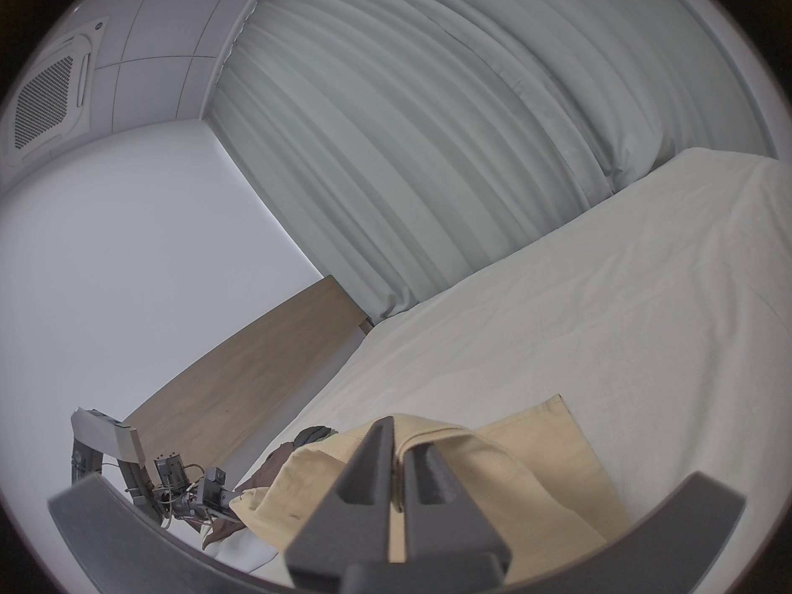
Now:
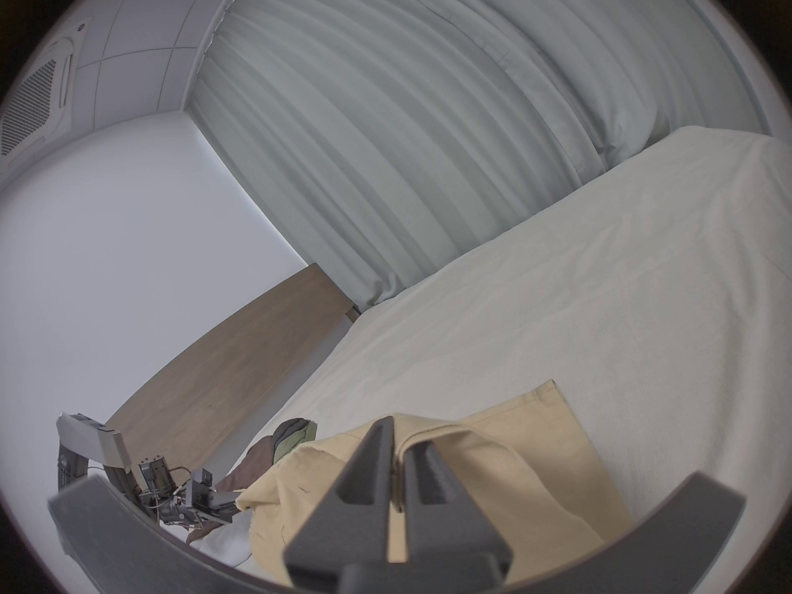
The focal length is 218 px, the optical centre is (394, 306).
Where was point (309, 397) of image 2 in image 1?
[328, 405]
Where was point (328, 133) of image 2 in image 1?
[348, 151]
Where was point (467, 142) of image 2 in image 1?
[482, 166]
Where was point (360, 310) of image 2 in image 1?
[373, 322]
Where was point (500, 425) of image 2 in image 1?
[516, 431]
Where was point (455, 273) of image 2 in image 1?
[468, 290]
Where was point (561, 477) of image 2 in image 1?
[565, 471]
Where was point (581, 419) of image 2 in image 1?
[581, 426]
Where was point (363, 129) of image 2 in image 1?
[382, 149]
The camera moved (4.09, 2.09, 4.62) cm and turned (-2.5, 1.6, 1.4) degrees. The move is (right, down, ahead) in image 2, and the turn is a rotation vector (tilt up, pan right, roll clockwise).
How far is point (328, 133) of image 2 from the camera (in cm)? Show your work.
Same point in image 1: (348, 151)
Lens distortion: too large to triangulate
Depth ≈ 86.9 cm
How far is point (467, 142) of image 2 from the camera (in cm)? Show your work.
Same point in image 1: (482, 166)
Lens distortion: too large to triangulate
Depth ≈ 71.6 cm
